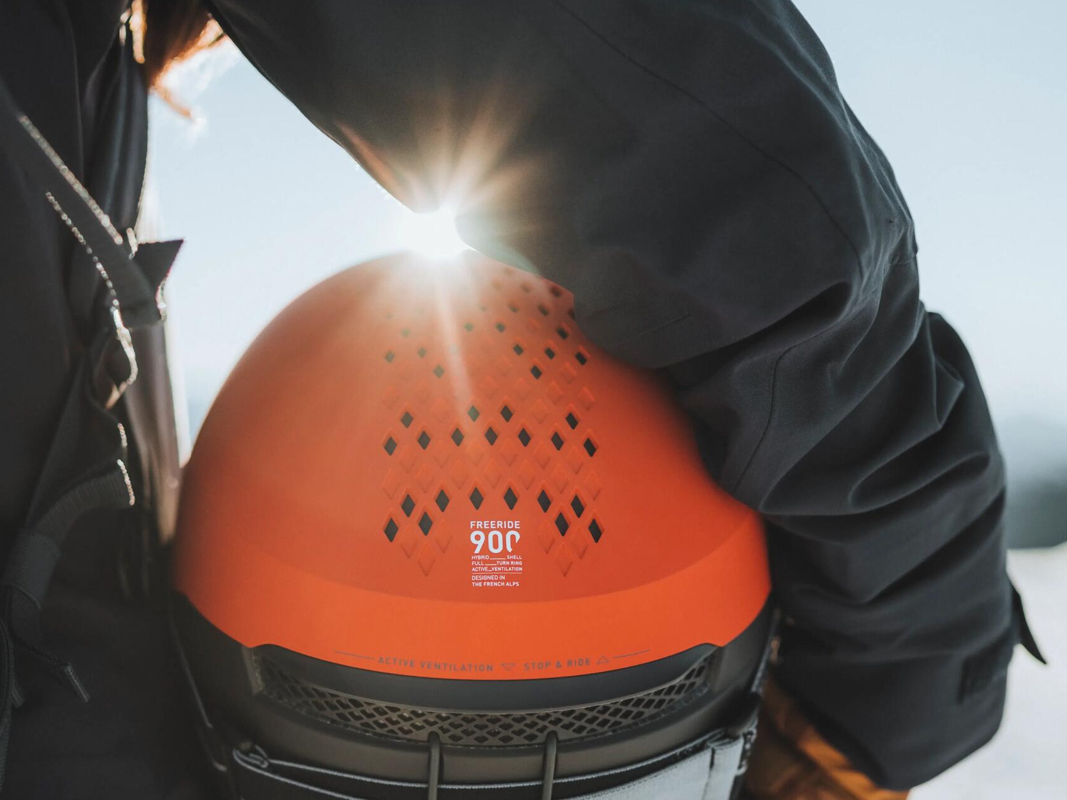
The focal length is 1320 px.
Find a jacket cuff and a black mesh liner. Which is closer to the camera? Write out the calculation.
Jacket cuff: at (904, 702), depth ≈ 51.2 cm
Black mesh liner: at (480, 722), depth ≈ 44.5 cm
Depths: 44.5 < 51.2
Answer: black mesh liner
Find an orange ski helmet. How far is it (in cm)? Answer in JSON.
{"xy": [460, 593], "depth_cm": 42.1}
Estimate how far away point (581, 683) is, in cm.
43.4
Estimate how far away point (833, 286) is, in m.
0.385
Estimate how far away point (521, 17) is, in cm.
36.2
